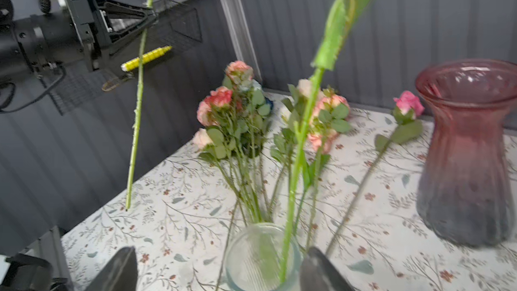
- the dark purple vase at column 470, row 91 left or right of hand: Right
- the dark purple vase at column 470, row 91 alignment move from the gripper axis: Right: 30.6cm; down: 4.9cm
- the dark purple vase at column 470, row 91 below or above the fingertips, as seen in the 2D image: Above
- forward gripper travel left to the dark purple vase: 23.8cm
